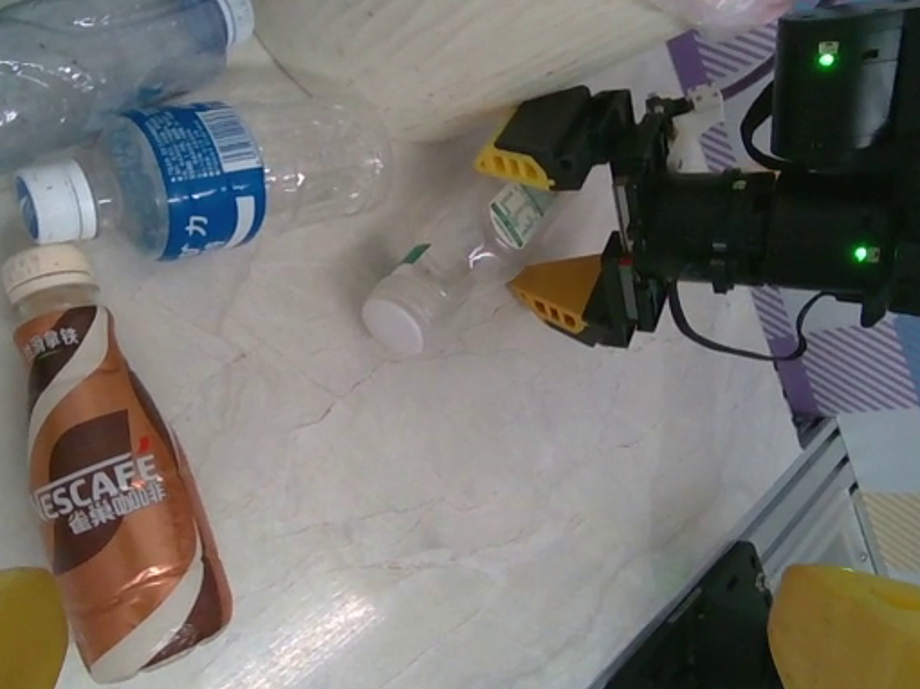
Q1. If you cut the picture in two and binned the half without the brown bottle near (128, 542), which half, left or right, did you bin?
A1. right

Q2. Scanning the photo from top to bottom, which of the brown bottle near (128, 542) or the blue-labelled bottle near (190, 181) would you reach last?
A2. the brown bottle

Q3. In a horizontally flipped print of this photo, which half, right or left, should you tell a friend to check for the brown bottle near (128, 542)?
A3. right

